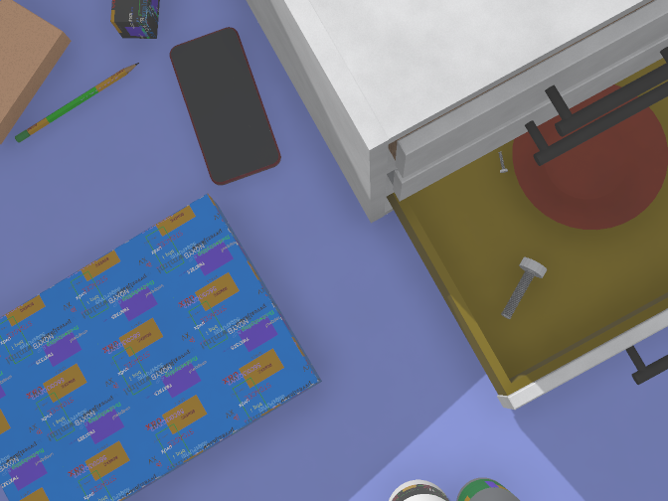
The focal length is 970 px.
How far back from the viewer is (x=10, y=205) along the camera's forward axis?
958mm

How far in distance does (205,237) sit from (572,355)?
342 millimetres

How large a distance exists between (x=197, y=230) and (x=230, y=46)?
0.658 ft

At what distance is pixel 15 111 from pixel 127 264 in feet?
0.69

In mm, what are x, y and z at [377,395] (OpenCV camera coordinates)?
(41, 137, 918)

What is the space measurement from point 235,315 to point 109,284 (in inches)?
4.71

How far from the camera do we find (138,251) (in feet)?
2.91

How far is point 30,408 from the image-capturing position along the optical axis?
34.30 inches

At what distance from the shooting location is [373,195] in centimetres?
80.6

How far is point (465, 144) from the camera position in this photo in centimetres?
75.5

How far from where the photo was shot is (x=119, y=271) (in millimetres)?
885

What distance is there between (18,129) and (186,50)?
18.8 cm

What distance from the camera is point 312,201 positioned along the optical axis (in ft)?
3.10

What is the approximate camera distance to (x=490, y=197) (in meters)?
0.92

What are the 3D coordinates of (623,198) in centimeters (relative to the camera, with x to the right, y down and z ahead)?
(26.8, -4.8, 90.5)

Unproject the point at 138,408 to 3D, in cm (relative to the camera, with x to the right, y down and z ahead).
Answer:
(-17.6, 14.2, 86.7)

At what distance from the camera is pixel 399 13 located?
65.6 cm

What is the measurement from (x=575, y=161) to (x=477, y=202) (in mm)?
99
